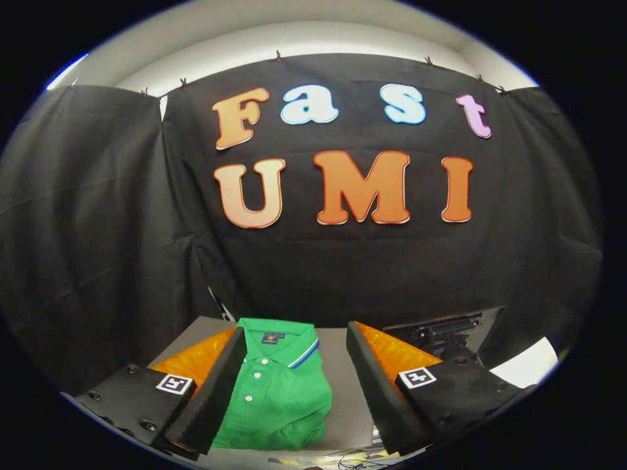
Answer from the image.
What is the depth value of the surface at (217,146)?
Somewhere near 879 mm.
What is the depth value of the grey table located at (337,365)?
Somewhere near 295 mm.
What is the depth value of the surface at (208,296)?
Somewhere near 1034 mm.
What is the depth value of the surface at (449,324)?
Somewhere near 384 mm.
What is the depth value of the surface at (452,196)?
Somewhere near 797 mm.
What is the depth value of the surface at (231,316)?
Somewhere near 1130 mm.
